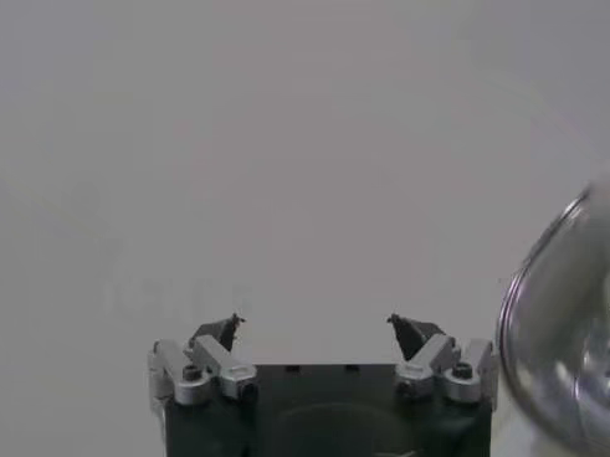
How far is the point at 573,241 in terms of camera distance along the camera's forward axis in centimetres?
30.6

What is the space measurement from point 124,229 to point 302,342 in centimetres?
22.7

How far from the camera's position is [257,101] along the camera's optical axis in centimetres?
43.4

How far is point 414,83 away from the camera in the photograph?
42.4 cm

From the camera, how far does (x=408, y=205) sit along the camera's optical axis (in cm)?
42.2

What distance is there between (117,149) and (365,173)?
0.271 metres

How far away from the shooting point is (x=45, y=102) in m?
0.447

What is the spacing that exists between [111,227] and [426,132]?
13.84 inches

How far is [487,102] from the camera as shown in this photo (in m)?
0.419

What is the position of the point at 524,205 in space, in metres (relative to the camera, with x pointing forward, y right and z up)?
(0.415, 0.221, 0.023)

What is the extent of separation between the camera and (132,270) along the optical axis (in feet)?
1.439

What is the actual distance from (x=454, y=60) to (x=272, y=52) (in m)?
0.188

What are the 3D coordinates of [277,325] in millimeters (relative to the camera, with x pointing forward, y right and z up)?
(427, -29, -102)

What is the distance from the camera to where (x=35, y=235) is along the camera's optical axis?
1.463ft

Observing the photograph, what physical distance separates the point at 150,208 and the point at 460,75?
1.159 ft

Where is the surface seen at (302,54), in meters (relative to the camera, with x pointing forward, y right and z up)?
(0.432, -0.003, 0.184)

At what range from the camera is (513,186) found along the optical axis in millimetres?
416

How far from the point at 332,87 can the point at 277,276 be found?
20.6 centimetres
